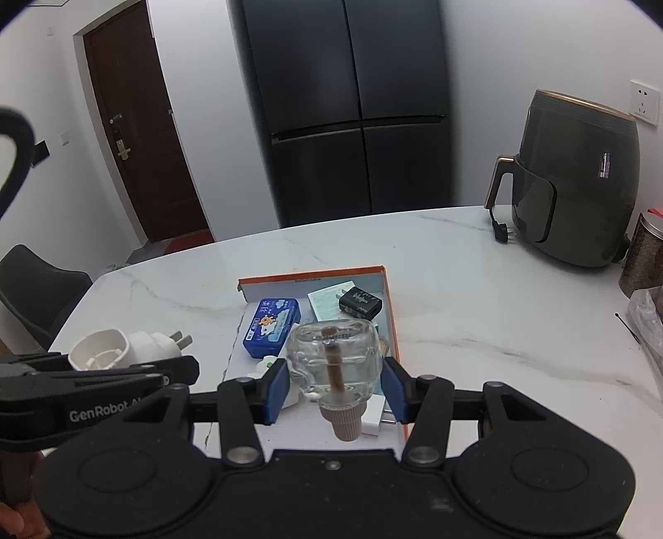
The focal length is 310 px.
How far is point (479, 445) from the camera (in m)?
0.055
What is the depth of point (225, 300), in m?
0.519
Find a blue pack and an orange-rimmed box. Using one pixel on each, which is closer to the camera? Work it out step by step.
Blue pack: at (274, 317), depth: about 41.8 cm
Orange-rimmed box: at (300, 427), depth: about 32.3 cm
Comparison: 32.3 < 41.8
Closer: orange-rimmed box
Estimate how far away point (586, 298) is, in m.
0.391
